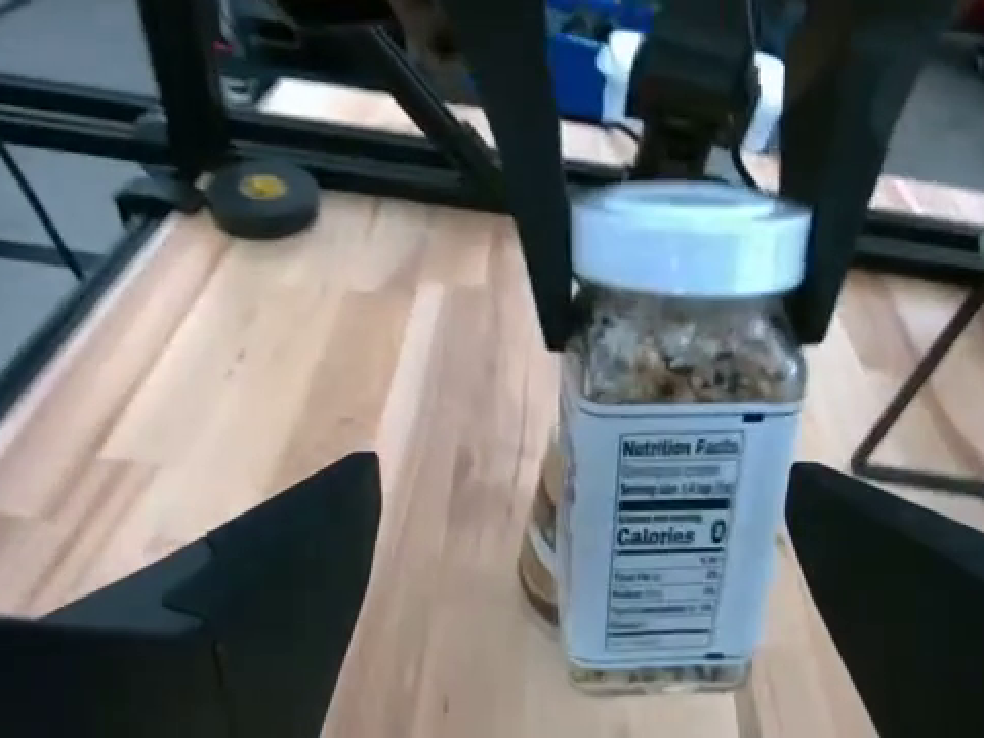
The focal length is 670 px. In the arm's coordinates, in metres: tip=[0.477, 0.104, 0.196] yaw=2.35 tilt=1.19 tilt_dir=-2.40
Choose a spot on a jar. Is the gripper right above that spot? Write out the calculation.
Jar: pixel (683, 365)
Where the gripper would land: (555, 608)
Gap right in the image ≈ 0.017 m
Gap up in the image ≈ 0.020 m
Image right, in the arm's axes = (cos(yaw), sin(yaw)) = (cos(2.35), sin(2.35)) = (-0.703, 0.711)
Image up, in the arm's axes = (-sin(yaw), cos(yaw)) = (-0.711, -0.703)
Move = gap right × image right + gap up × image up = 0.017 × (-0.703, 0.711) + 0.020 × (-0.711, -0.703) = (-0.026, -0.002) m
Target = tip + move = (0.477, 0.104) + (-0.026, -0.002) = (0.451, 0.102) m
Length of the move = √((-0.026)² + (-0.002)²) = 0.026 m
Lined up (within 0.02 m)? 0.026 ≥ 0.02, so no
